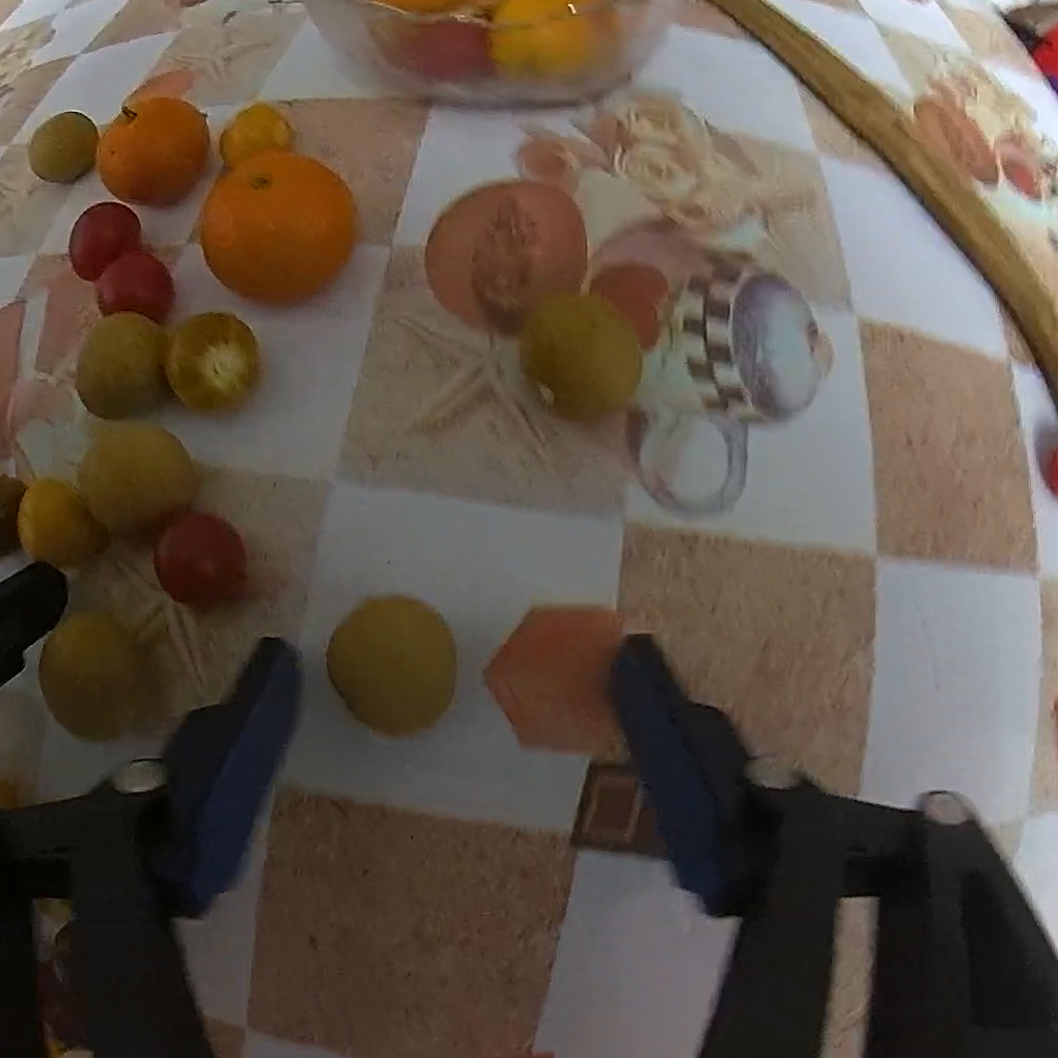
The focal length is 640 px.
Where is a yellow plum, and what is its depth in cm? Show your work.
Pixel: (390, 664)
Endpoints: (346, 615), (444, 713)
Span in the image = √((444 - 346)² + (713 - 615)²) = 139 px
Actual span ≈ 2.5 cm
Depth = focal length · actual span / span in the image = 640 · 2.5 / 139 = 11.5 cm
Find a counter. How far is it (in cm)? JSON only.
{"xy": [729, 445], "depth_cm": 13.5}
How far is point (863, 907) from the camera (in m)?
0.100
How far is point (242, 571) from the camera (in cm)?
12.7
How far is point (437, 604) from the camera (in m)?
0.129
